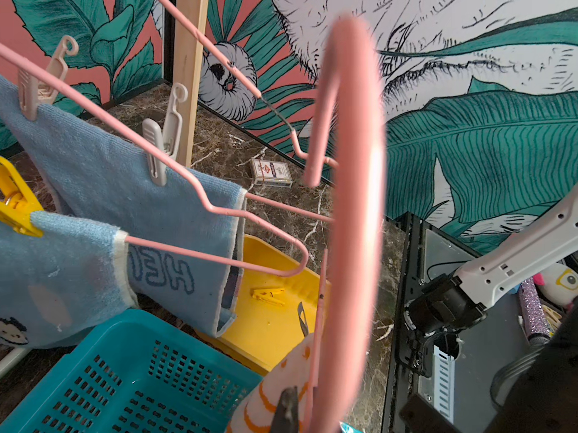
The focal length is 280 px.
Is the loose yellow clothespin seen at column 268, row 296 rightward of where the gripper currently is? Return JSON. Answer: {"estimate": false}
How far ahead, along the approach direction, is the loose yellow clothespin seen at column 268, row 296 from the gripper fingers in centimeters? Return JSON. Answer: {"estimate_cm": 30.5}
